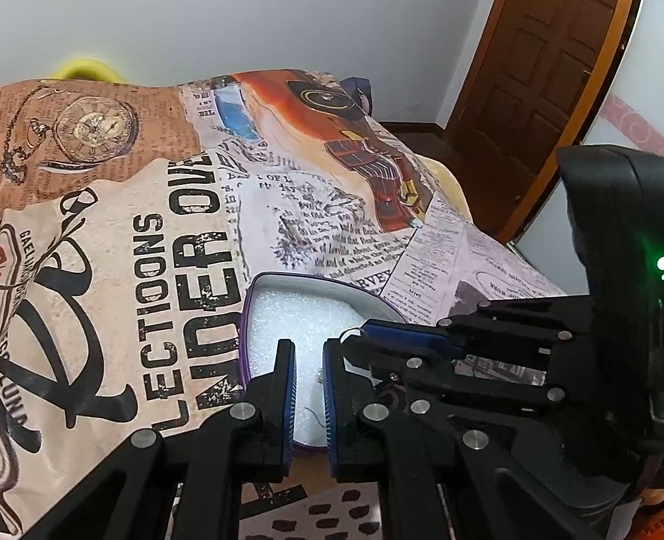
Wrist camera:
Are the camera and the spot at pixel (307, 237) separated by more than 15 inches? Return a boolean. -> False
What depth does the camera see the brown door at (552, 61) at? -> 45.3 inches
Find which of the spot at pixel (69, 455) and the spot at pixel (460, 198) lies farther from the camera. -> The spot at pixel (460, 198)
please estimate depth for the spot at pixel (376, 52) -> 53.8 inches
Which is closer to where the photo was taken from, the spot at pixel (418, 168) or the spot at pixel (433, 460)? -> The spot at pixel (433, 460)
